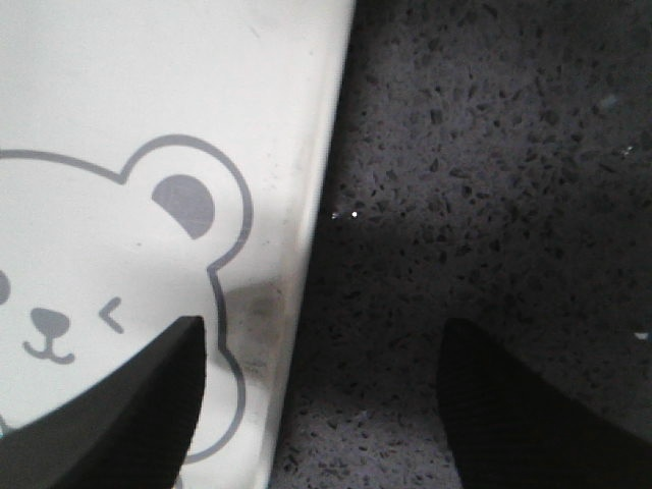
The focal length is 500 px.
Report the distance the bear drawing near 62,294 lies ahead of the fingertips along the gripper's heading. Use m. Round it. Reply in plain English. The approach-axis offset between the TCP and the bear drawing near 62,294 is 0.02 m.
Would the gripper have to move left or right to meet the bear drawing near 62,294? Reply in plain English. With respect to the fingers, the bear drawing near 62,294 is located on the left.
